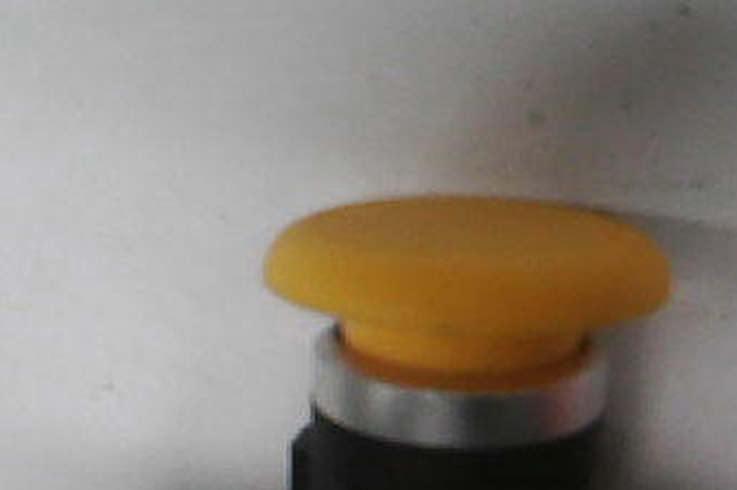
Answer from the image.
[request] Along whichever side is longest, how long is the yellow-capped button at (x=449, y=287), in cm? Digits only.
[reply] 4
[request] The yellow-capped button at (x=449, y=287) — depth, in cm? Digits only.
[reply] 9
